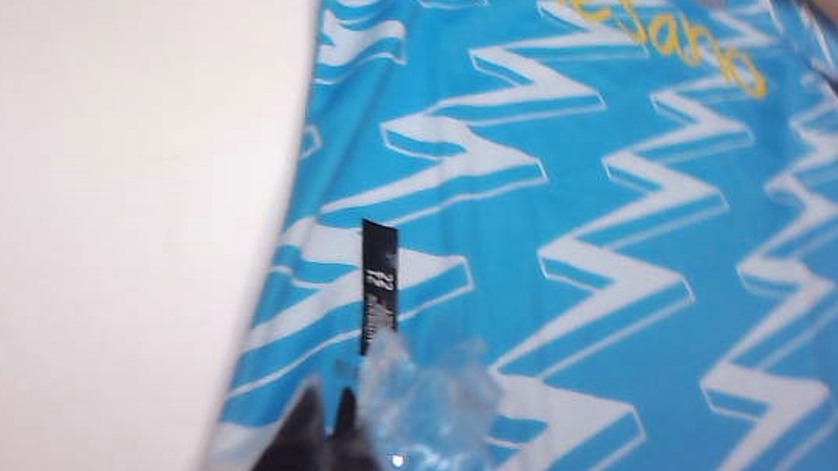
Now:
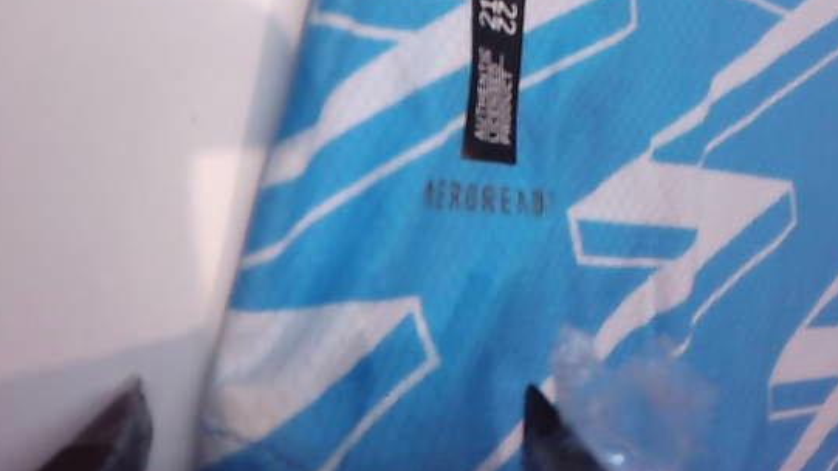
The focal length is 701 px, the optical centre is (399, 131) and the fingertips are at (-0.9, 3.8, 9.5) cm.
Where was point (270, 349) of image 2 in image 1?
[240, 444]
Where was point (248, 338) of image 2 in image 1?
[228, 436]
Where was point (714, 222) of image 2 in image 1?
[566, 425]
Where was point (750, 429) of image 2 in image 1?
out of view
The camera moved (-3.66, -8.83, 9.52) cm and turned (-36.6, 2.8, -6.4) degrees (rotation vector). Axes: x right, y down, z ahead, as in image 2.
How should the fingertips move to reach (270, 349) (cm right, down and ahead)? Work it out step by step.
Match in image 1: (240, 444)
Lens distortion: small
Without the rotation = (240, 444) rotated by (36.6, -2.8, 6.4) degrees = (205, -44)
Disparity in y = -44 − 349 = -393 px
Pixels from centre = -44 − 131 = -175 px
Depth = (focal length × move down − pixels from centre × move ahead) / disparity = (701 × (-8.83) − (-175) × 9.52) / (-393) = (-6189.83 − (-1666)) / (-393) = -4523.83 / (-393) = 11.5 cm
Right of the camera = (x − centre x) × depth / focal length = (270 − 399) × 11.5 / 701 = -2.1 cm
Down from the camera = (y − centre y) × depth / focal length = (349 − 131) × 11.5 / 701 = 3.6 cm
Offset = (right, down, depth) − fingertips = (-2.1, 3.6, 11.5) − (-0.9, 3.8, 9.5) = (-1.2, -0.2, 2.0) cm
Between the fingers? no
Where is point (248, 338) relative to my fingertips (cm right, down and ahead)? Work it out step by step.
Match in image 1: (228, 436)
Lens distortion: small
Without the rotation = (228, 436) rotated by (36.6, -2.8, 6.4) degrees = (193, -53)
Disparity in y = -53 − 338 = -391 px
Pixels from centre = -53 − 131 = -184 px
Depth = (focal length × move down − pixels from centre × move ahead) / disparity = (701 × (-8.83) − (-184) × 9.52) / (-391) = (-6189.83 − (-1751.68)) / (-391) = -4438.15 / (-391) = 11.4 cm
Right of the camera = (x − centre x) × depth / focal length = (248 − 399) × 11.4 / 701 = -2.5 cm
Down from the camera = (y − centre y) × depth / focal length = (338 − 131) × 11.4 / 701 = 3.4 cm
Offset = (right, down, depth) − fingertips = (-2.5, 3.4, 11.4) − (-0.9, 3.8, 9.5) = (-1.6, -0.4, 1.9) cm
Between the fingers? no
